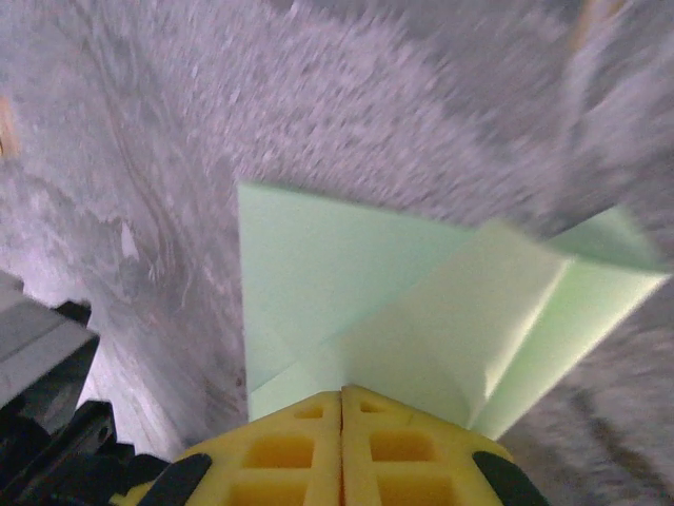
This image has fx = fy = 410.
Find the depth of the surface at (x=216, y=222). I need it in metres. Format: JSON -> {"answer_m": 0.127}
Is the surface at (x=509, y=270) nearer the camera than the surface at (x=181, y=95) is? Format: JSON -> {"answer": true}
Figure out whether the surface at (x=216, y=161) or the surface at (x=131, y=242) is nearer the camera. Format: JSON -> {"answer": "surface at (x=216, y=161)"}
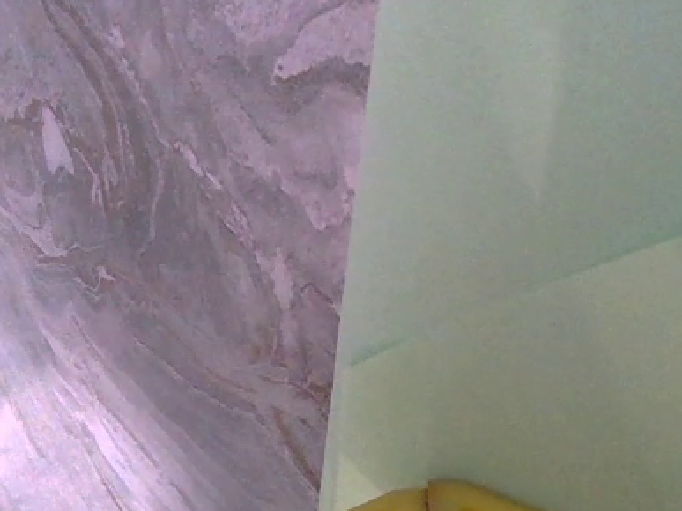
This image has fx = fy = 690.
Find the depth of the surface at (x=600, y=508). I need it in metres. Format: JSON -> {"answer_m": 0.071}
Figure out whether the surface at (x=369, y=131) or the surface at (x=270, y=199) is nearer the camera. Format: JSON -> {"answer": "surface at (x=369, y=131)"}
